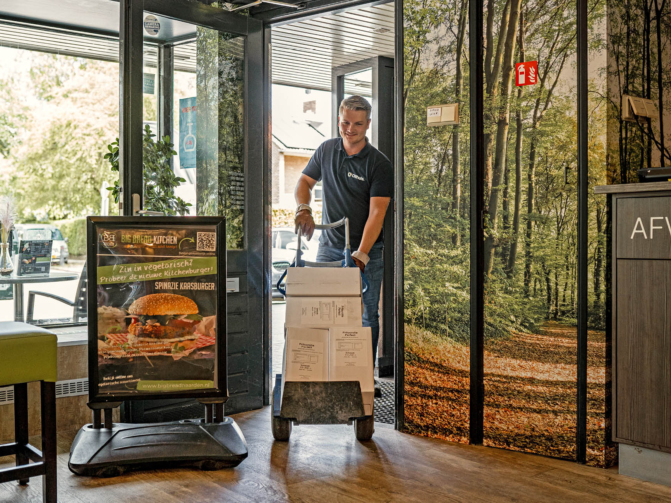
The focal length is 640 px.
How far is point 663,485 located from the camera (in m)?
2.66

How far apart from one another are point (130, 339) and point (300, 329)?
31.5 inches

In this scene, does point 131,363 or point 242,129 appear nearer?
point 131,363

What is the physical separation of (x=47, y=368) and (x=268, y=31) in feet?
8.46

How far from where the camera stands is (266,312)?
4.02 metres

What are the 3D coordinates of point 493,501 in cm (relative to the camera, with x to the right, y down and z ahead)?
(61, 97, 248)

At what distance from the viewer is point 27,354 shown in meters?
2.34

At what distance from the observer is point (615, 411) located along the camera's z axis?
2795 mm

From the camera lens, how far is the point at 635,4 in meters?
3.01

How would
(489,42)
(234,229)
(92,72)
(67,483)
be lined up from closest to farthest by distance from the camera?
(67,483), (489,42), (234,229), (92,72)

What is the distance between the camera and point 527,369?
3083mm

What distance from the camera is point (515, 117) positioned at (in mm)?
3126

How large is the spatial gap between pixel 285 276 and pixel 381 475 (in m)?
1.14

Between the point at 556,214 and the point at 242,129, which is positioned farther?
the point at 242,129

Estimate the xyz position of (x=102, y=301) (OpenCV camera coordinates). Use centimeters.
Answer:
(-106, 23, 291)

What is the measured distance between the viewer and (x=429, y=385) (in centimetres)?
339

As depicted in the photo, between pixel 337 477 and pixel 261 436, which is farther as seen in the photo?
pixel 261 436

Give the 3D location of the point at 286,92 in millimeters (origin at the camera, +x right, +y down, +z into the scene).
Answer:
(-1233, -3984, 16017)

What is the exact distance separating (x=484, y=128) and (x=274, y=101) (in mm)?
12686

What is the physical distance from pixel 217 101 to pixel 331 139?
84 cm

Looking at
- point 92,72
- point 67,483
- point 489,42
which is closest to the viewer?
point 67,483

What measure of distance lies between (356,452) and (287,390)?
0.45 m

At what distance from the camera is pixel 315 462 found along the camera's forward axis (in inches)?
116
